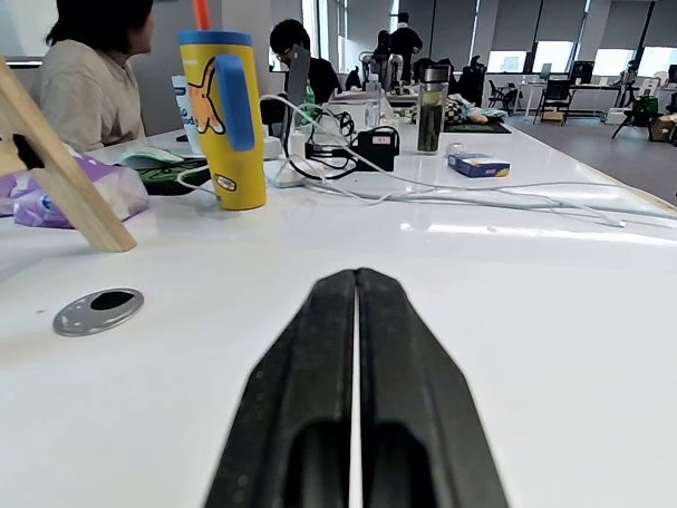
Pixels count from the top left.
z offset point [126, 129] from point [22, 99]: 76.0 cm.
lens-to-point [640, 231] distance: 38.7 cm.
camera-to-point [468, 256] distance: 34.1 cm.
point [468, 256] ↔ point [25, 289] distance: 40.7 cm.
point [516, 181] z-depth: 59.3 cm.
